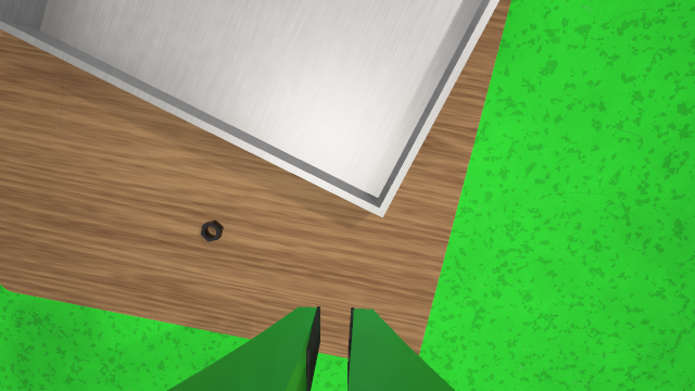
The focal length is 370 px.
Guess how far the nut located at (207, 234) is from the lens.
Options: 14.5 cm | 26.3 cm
26.3 cm

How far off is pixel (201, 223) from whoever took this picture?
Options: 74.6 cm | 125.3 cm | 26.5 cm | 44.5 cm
26.5 cm

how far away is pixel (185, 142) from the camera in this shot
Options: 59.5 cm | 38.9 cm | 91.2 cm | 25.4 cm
25.4 cm

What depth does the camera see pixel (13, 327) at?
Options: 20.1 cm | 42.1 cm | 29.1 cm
29.1 cm

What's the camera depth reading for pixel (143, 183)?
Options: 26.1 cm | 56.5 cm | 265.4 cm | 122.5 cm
26.1 cm

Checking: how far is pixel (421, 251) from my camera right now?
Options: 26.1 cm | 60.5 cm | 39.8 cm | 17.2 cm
26.1 cm

